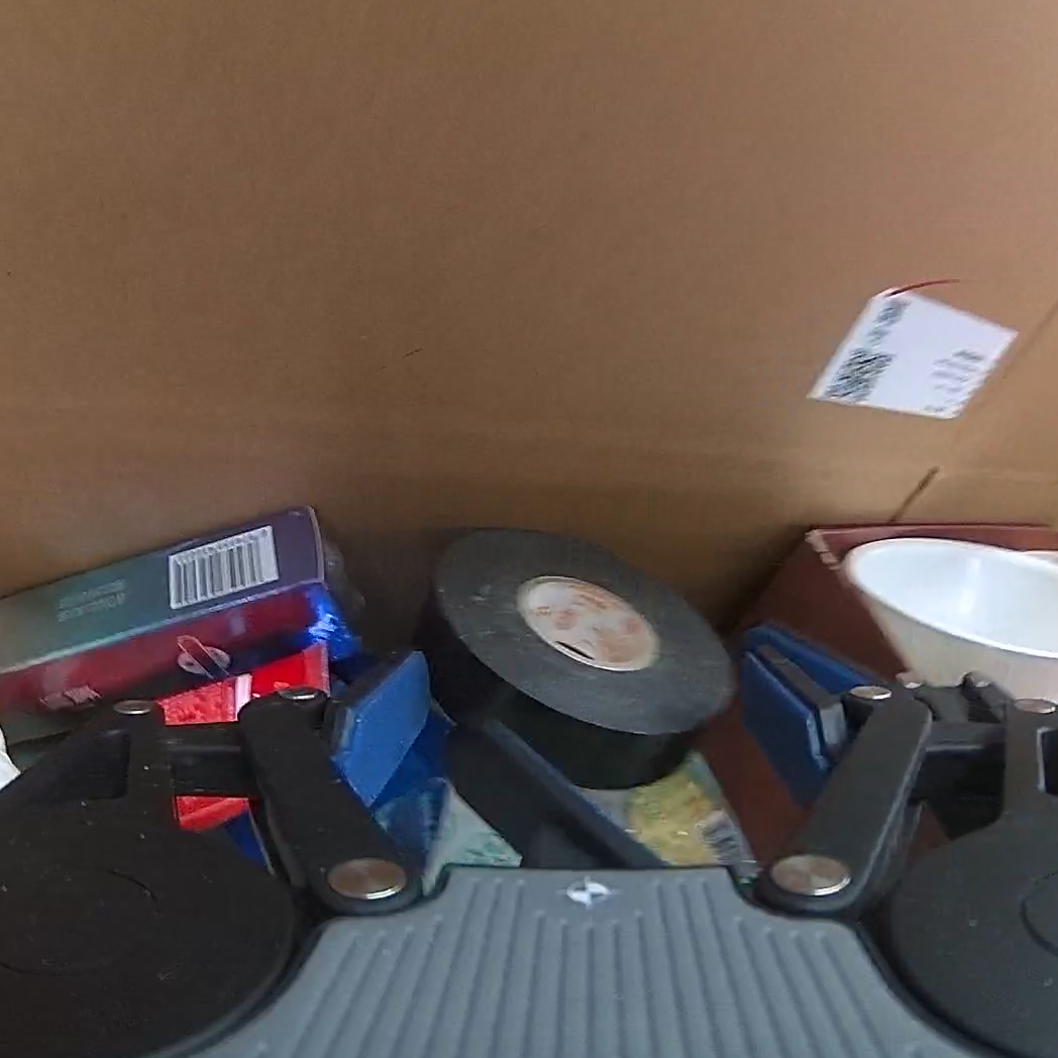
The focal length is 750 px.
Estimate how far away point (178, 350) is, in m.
0.12
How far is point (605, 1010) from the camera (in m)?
0.04
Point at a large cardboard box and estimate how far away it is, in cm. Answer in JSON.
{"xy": [414, 169], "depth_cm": 11.9}
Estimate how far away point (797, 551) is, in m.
0.25
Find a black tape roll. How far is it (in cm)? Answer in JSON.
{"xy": [543, 633], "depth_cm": 16.1}
